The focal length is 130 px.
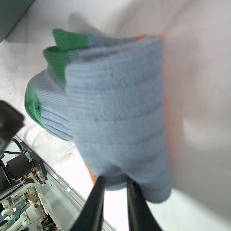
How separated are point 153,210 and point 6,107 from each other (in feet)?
0.435

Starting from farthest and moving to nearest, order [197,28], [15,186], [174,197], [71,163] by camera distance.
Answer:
[15,186], [71,163], [174,197], [197,28]

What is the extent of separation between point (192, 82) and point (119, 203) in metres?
0.152

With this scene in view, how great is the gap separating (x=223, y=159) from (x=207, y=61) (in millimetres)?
45

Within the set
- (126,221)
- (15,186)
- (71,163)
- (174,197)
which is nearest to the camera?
(174,197)

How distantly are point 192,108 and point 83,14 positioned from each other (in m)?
0.086

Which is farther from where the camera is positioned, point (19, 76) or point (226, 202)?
point (19, 76)

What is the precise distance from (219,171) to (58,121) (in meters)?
0.126

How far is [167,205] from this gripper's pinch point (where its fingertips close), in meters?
0.048

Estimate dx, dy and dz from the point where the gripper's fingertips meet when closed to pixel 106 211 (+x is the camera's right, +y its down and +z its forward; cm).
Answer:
(-1.2, 8.3, 9.6)

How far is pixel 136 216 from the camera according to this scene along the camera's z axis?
6.2cm

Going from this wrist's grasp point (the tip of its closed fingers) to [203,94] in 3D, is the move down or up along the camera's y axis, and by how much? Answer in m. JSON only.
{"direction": "up", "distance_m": 0.055}

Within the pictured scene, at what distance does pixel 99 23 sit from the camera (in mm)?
78

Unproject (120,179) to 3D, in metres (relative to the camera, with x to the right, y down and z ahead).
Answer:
(0.003, 0.038, 0.086)

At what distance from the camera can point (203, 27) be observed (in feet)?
0.162

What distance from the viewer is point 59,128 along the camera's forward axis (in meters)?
0.132

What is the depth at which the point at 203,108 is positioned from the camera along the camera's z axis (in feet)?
0.200

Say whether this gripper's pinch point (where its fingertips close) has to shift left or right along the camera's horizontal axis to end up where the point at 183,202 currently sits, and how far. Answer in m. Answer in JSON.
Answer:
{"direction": "right", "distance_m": 0.049}

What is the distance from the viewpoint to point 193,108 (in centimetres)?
6.4

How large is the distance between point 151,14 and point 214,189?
9.3 centimetres

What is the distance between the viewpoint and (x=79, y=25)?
3.51 inches

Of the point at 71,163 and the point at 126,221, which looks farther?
the point at 71,163

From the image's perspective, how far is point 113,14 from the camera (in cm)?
7.0

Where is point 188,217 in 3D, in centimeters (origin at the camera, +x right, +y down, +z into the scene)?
(5.2, 6.8, 9.5)

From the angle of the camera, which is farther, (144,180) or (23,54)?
(23,54)

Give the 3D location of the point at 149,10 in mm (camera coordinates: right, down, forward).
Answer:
(16, -46, 58)

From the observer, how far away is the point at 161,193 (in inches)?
3.07
